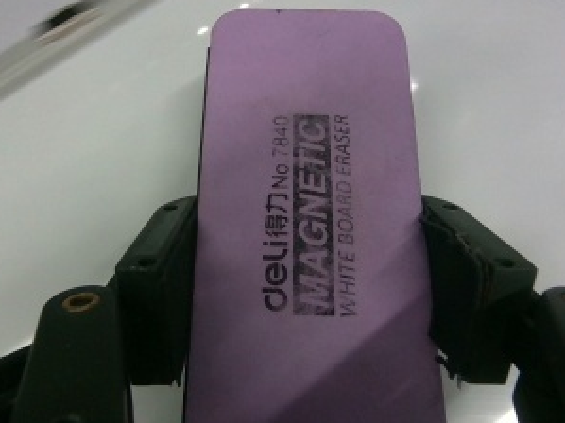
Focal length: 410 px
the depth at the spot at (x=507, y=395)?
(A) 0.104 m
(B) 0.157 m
A
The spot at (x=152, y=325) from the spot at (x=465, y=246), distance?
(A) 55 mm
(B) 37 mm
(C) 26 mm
A
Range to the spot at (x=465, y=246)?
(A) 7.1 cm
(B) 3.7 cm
A
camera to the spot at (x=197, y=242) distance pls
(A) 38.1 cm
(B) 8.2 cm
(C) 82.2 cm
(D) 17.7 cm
B
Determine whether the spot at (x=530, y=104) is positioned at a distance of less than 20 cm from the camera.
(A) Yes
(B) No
A
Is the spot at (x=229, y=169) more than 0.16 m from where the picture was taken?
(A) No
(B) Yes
A
